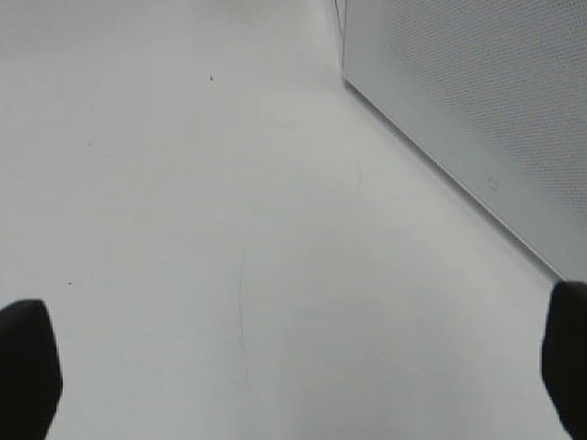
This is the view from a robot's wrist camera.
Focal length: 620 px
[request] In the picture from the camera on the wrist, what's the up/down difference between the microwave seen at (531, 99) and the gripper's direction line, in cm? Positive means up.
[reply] 1.1
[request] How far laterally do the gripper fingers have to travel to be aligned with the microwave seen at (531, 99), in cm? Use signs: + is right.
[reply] 13.6
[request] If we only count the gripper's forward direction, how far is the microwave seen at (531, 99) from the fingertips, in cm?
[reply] 25.8
